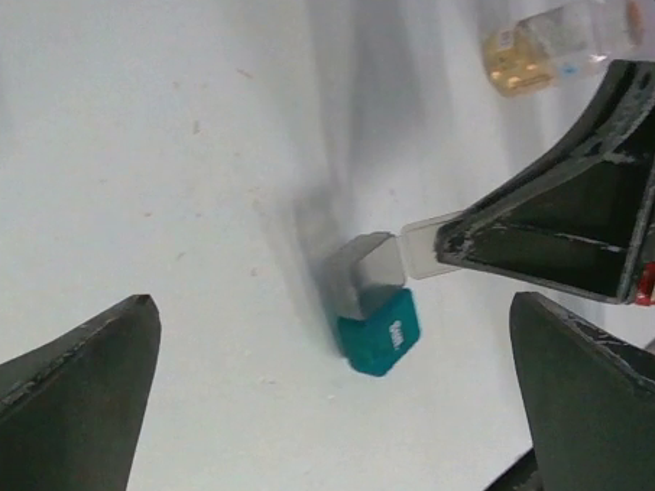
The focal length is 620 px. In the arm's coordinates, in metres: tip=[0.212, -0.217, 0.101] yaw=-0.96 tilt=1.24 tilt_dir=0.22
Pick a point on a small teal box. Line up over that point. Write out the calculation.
Small teal box: at (376, 340)
Spot straight below the gripper: (126, 326)
Offset right in the picture ≈ 0.112 m
Offset up in the picture ≈ -0.004 m
Picture right, in the arm's axes = (cos(yaw), sin(yaw)) = (cos(-0.96), sin(-0.96)) = (0.574, -0.819)
Picture up, in the arm's axes = (-sin(yaw), cos(yaw)) = (0.819, 0.574)
Move = offset right × picture right + offset up × picture up = 0.112 × (0.574, -0.819) + (-0.004) × (0.819, 0.574) = (0.061, -0.094) m
New position = tip + move = (0.212, -0.217) + (0.061, -0.094) = (0.273, -0.311) m
Length of the move = √(0.061² + (-0.094)²) = 0.112 m
Lined up before moving (within 0.02 m)? 0.112 ≥ 0.02, so no
